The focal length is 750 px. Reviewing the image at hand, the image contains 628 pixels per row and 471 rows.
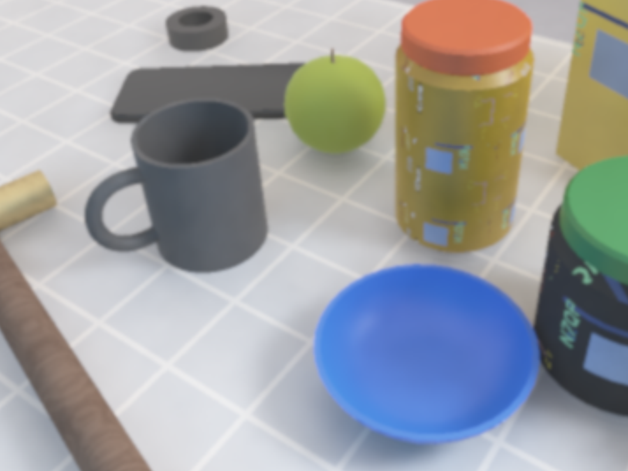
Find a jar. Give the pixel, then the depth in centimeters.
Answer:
(460,120), 38.0 centimeters

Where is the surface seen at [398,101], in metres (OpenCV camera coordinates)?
(0.046, -0.074, 0.404)

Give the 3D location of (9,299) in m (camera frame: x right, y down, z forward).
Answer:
(-0.163, 0.033, 0.409)

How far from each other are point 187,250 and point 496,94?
0.642 ft

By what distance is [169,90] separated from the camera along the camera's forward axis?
59.6cm

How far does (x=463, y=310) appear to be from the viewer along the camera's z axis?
400mm

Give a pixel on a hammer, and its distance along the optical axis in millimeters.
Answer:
(44, 359), 376 millimeters

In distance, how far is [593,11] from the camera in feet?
1.418

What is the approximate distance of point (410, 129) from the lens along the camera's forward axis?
40.1cm

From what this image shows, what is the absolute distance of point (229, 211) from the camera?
0.425m

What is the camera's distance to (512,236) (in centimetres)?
45.7

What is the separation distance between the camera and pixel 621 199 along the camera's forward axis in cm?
32.7

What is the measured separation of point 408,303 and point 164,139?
177 millimetres

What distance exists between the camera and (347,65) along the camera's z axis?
49.6 cm
